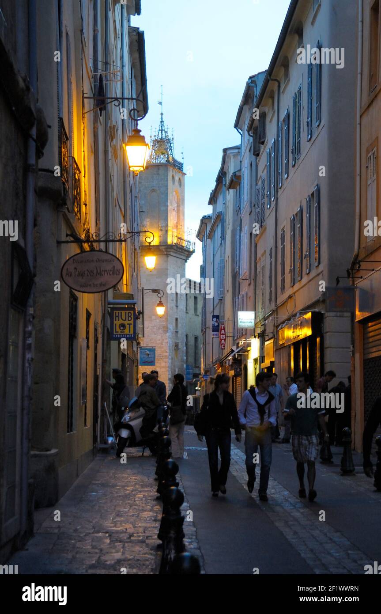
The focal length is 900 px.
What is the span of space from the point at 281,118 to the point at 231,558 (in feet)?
78.2

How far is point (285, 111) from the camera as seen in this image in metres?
29.0

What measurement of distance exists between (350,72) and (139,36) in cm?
1926

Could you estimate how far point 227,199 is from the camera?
54.8 metres

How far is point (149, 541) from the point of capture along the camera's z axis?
8.53 m

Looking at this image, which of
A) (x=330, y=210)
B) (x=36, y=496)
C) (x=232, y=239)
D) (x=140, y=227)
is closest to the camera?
(x=36, y=496)

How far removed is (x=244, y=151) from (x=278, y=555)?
122 feet

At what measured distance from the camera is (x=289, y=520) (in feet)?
33.5

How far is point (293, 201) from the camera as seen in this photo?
27125 mm

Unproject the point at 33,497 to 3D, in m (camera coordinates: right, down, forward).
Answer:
(-1.52, 1.85, 8.78)

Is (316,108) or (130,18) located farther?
(130,18)

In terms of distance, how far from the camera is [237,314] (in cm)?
4731

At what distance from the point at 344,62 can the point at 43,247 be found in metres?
12.8

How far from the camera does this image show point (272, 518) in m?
10.4

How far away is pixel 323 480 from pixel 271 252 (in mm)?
18743

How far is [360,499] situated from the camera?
1174cm

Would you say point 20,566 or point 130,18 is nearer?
point 20,566

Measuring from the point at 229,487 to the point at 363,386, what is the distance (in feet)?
20.2

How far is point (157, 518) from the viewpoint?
10047 millimetres

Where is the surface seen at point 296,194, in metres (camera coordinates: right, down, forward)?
(3.11, -3.31, 26.62)

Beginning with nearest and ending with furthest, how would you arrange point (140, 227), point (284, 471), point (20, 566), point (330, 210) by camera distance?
point (20, 566) → point (284, 471) → point (330, 210) → point (140, 227)

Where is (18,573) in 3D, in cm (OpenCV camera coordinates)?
(-131, 203, 688)

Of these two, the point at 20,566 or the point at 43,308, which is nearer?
the point at 20,566
